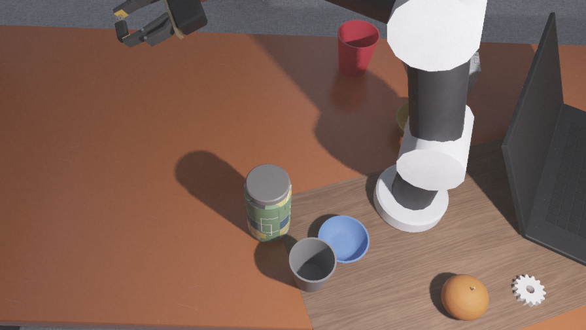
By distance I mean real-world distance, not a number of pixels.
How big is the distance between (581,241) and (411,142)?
1.310ft

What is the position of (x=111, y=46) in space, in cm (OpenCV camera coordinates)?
(-42.0, -27.3, 106.8)

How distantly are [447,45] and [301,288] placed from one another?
44.1 centimetres

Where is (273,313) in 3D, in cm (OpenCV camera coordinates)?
(-3.1, 23.8, 73.8)

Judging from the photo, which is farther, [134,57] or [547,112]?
[134,57]

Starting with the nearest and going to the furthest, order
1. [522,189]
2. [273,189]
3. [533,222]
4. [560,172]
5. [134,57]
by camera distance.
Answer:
[273,189]
[522,189]
[533,222]
[560,172]
[134,57]

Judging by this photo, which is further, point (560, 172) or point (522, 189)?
point (560, 172)

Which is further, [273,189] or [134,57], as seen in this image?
[134,57]

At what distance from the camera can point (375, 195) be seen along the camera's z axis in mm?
842

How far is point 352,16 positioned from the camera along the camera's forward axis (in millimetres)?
2156

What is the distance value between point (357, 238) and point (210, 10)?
5.459ft

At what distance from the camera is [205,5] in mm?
2170

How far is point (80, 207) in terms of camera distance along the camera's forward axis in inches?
32.87

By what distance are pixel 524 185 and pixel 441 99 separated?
1.007 feet

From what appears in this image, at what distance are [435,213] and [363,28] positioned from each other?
1.438 feet

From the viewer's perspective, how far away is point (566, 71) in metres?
1.07

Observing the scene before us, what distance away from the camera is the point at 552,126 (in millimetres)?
920

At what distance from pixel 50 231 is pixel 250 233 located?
1.141ft

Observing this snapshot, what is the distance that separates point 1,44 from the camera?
106.3cm

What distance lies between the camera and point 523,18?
7.172ft

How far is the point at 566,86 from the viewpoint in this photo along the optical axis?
40.94 inches

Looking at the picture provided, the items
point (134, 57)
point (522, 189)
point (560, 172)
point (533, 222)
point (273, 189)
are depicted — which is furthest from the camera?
point (134, 57)

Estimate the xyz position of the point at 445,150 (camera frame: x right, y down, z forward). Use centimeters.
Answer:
(21.3, -2.0, 64.3)
